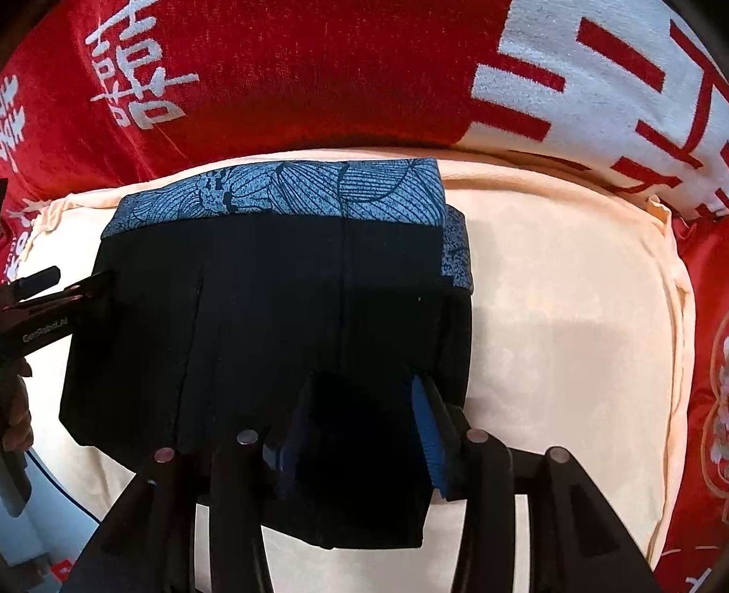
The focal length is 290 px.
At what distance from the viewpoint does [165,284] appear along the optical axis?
0.556 ft

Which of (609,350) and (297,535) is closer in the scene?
(297,535)

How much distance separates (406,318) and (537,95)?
158mm

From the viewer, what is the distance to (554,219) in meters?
0.181

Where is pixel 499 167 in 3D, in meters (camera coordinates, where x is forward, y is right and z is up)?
(0.186, 0.101, 0.098)

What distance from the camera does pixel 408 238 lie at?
0.506 ft

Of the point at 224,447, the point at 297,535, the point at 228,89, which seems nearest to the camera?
the point at 224,447

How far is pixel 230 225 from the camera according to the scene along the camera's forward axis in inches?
6.87

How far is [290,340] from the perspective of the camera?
0.146m

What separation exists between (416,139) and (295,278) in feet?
0.447

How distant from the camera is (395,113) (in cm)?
16.8

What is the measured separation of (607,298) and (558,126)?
0.440 ft

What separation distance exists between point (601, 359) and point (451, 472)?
0.600ft

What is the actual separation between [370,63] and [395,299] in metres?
0.141

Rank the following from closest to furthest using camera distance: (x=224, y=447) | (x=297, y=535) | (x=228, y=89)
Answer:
(x=224, y=447) < (x=297, y=535) < (x=228, y=89)

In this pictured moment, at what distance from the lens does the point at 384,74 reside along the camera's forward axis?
0.452 ft

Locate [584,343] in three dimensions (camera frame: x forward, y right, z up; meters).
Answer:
(0.164, 0.161, -0.032)

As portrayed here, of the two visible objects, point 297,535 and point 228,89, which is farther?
point 228,89

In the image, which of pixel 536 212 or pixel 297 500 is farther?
pixel 536 212

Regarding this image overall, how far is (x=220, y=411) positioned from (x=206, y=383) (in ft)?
0.061

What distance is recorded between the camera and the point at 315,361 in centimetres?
14.0

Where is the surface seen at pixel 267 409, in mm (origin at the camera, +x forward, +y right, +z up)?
(136, -50, -58)

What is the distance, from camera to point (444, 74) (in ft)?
0.425
